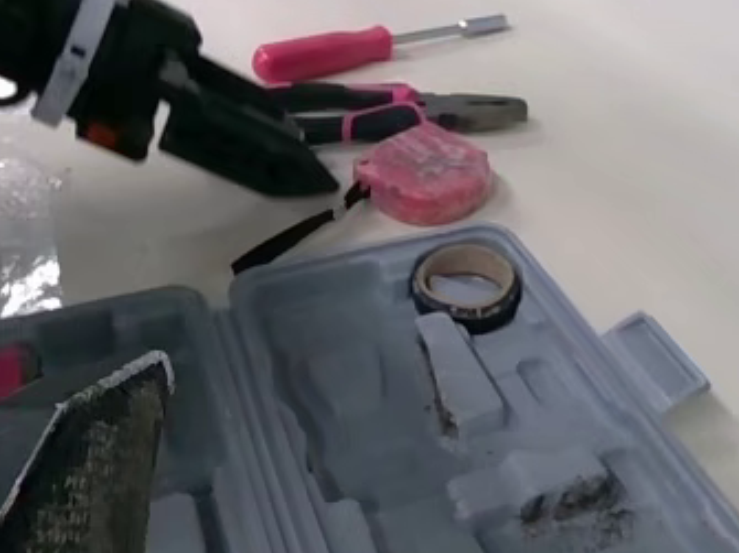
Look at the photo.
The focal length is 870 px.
- How much distance separates the camera from pixel (486, 150)?
- roughly 44.2 centimetres
- Depth of pixel (51, 432) from the viewer?
- roughly 6.8 centimetres
- What's the camera's distance to pixel (188, 309)?
- roughly 31.7 centimetres
- Could you work out the distance between pixel (215, 490) and pixel (486, 150)?
- roughly 24.5 centimetres
- Tell me the distance from the viewpoint to pixel (215, 490).
- roughly 26.4 centimetres
- Quick one: depth of pixel (270, 247)?
- roughly 37.3 centimetres
- Let me know the depth of pixel (693, 267).
- roughly 36.4 centimetres
